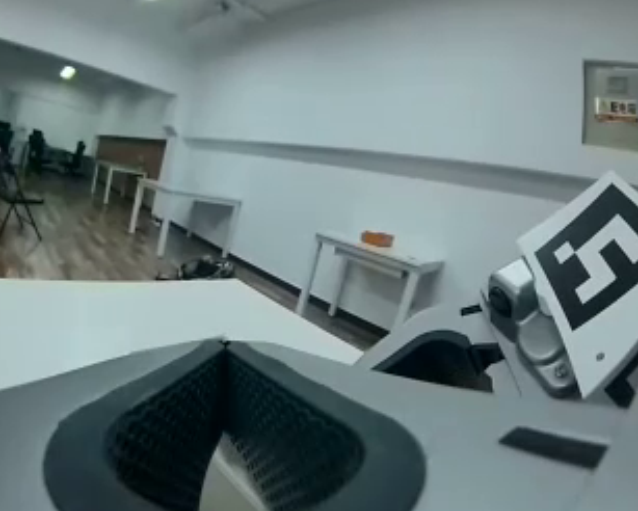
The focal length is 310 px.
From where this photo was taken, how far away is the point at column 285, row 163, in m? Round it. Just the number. 3.18
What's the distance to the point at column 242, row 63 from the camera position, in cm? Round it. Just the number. 338
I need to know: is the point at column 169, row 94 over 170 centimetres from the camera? Yep.
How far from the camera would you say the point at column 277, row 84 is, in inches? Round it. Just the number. 121
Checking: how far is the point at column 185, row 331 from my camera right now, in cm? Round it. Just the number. 46
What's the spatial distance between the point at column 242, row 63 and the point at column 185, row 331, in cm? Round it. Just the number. 391
